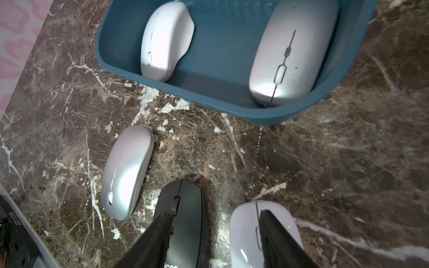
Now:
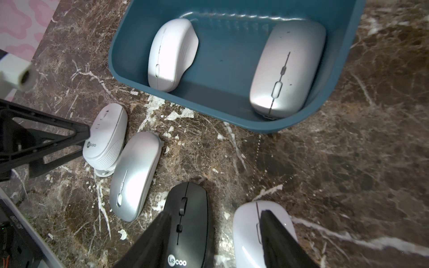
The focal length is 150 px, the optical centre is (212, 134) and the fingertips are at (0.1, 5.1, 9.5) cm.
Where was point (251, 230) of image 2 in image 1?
[250, 234]
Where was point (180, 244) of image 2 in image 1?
[171, 247]
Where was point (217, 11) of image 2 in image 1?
out of view
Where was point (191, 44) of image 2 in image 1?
[186, 29]
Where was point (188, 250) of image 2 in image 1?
[180, 254]
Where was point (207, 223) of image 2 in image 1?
[201, 224]
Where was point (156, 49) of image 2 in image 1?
[148, 35]
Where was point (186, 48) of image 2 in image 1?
[180, 34]
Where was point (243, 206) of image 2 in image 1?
[242, 206]
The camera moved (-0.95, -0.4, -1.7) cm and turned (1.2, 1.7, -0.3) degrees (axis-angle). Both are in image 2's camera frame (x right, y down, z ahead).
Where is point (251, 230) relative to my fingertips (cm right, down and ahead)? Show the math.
Match in image 1: (250, 234)
Lens distortion: small
Corrected for the turn = (250, 234) rotated by (-1.2, -1.7, 0.3) degrees = (245, 238)
Parallax in y = 238 - 230 = 8 px, too small to triangulate
Estimated depth ≈ 13.9 cm
Right of the camera ≈ 3.6 cm
Down from the camera ≈ 8.3 cm
Offset = (right, down, depth) - fingertips = (3.6, 8.3, 13.9) - (0.1, 5.1, 9.5) = (3.5, 3.2, 4.4) cm
Between the fingers? no
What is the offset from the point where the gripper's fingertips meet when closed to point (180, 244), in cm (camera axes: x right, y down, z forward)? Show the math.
Match in image 1: (171, 247)
Lens distortion: small
Corrected for the turn = (171, 247) rotated by (-1.2, -1.7, 0.3) degrees = (165, 253)
Parallax in x = 165 - 180 = -15 px
Pixels from centre = 165 - 212 = -47 px
Depth = (focal length * move right - pixels from centre * move ahead) / parallax = (150 * (-0.95) - (-47) * (-1.7)) / (-15) = (-142.5 - 79.9) / (-15) = -222.4 / (-15) = 14.8 cm
Right of the camera ≈ -3.2 cm
Down from the camera ≈ 10.1 cm
Offset = (right, down, depth) - fingertips = (-3.2, 10.1, 14.8) - (0.1, 5.1, 9.5) = (-3.3, 5.0, 5.3) cm
Between the fingers? no
